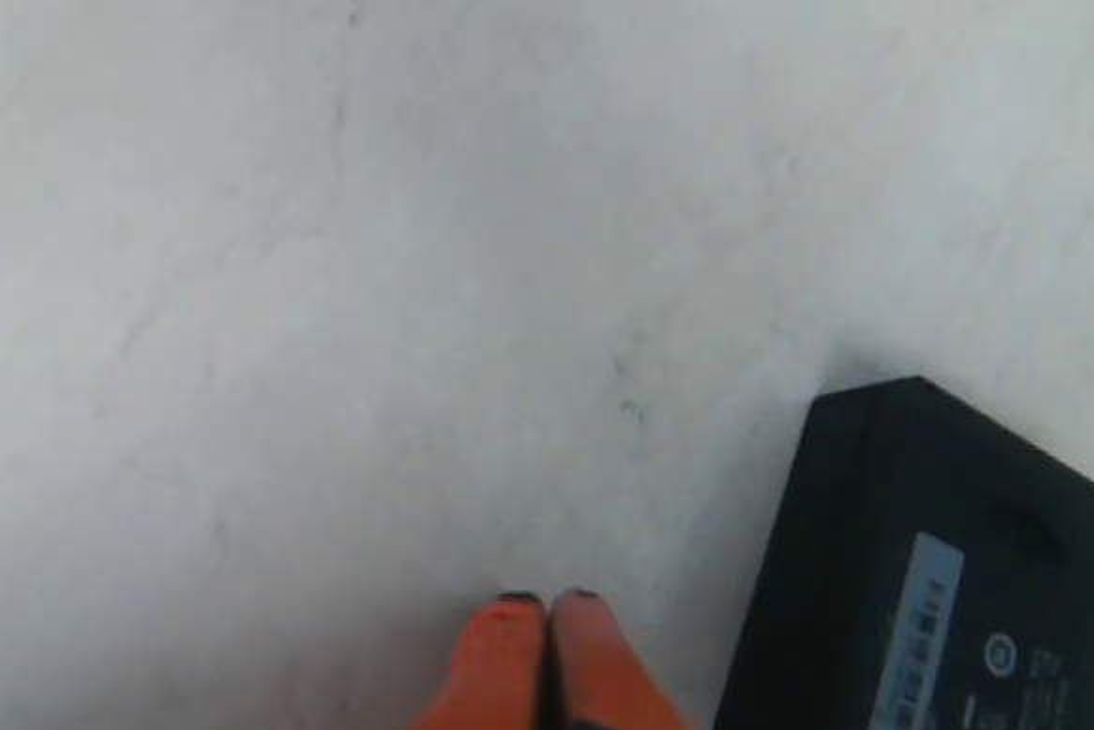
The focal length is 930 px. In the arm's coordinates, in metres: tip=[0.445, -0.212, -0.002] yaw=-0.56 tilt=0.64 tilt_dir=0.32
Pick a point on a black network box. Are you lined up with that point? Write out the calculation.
Black network box: at (923, 708)
Where the gripper would land if lowered vertically: (528, 653)
Gap right in the image ~ 0.046 m
Gap up in the image ~ -0.006 m
Image right, in the arm's axes = (cos(yaw), sin(yaw)) = (cos(-0.56), sin(-0.56)) = (0.847, -0.531)
Image up, in the arm's axes = (-sin(yaw), cos(yaw)) = (0.531, 0.847)
Move = gap right * image right + gap up * image up = 0.046 * (0.847, -0.531) + (-0.006) * (0.531, 0.847) = (0.036, -0.030) m
Goal = tip + move = (0.445, -0.212) + (0.036, -0.030) = (0.481, -0.242) m
Distance to move = sqrt(0.036**2 + (-0.030)**2) = 0.047 m
Lined up (within 0.02 m)? 0.047 >= 0.02, so no
